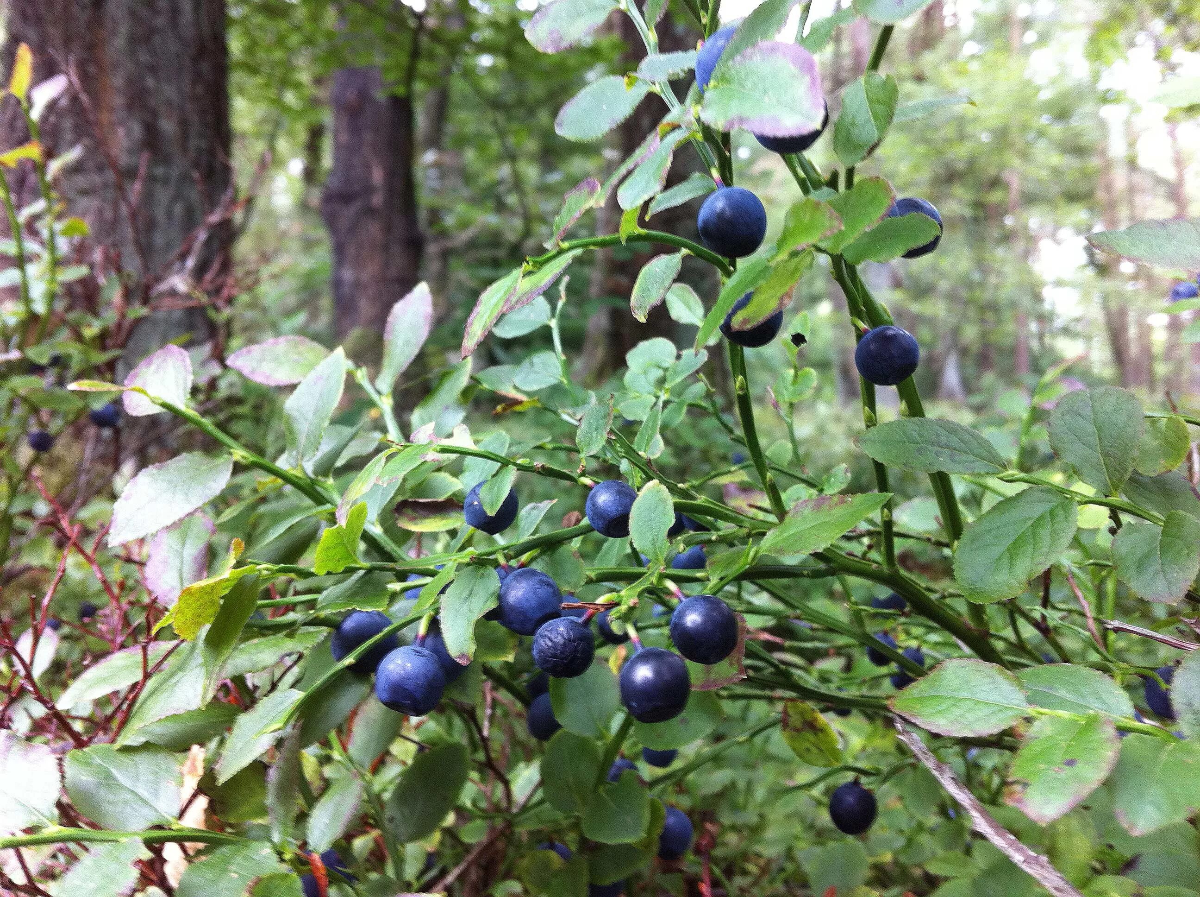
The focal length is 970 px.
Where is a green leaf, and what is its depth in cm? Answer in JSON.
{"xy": [931, 447], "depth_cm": 12.0}
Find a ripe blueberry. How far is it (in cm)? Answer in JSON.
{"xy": [654, 686], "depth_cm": 11.6}
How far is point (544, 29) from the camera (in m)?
0.12
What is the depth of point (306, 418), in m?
0.14
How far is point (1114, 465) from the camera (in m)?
0.12
